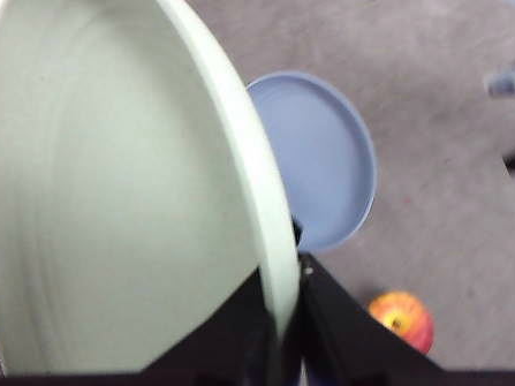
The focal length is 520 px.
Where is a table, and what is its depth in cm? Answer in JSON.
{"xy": [466, 202], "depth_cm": 67.0}
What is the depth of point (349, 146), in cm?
53.3
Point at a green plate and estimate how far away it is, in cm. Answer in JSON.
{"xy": [110, 189], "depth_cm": 18.7}
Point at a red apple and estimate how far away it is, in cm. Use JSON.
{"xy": [402, 319], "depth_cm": 51.2}
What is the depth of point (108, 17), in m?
0.169
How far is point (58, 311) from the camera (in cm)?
21.9
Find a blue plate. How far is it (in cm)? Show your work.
Position in the image: (316, 160)
Edges: (295, 71), (349, 235)
Apparent size = sqrt((349 - 295)^2 + (235 - 71)^2) = 173 px
Real size: about 18.1 cm
Distance from the camera = focal length * real size / apparent size = 520 * 18.1 / 173 = 54.4 cm
